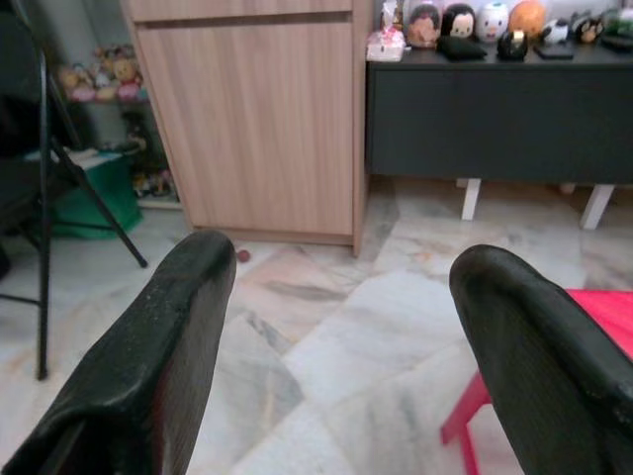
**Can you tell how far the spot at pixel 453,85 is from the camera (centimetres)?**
Relative to the camera, the spot at pixel 453,85 sits at a depth of 103.1 centimetres.

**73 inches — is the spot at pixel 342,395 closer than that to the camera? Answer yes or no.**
yes

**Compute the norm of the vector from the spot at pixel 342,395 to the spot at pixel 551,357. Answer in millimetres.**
The spot at pixel 342,395 and the spot at pixel 551,357 sit about 865 millimetres from each other.

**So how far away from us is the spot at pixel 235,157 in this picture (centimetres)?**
The spot at pixel 235,157 is at a depth of 110.3 centimetres.

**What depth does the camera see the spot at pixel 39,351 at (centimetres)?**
Looking through the camera, the spot at pixel 39,351 is about 90.7 centimetres away.

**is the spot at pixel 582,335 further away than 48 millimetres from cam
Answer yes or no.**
yes

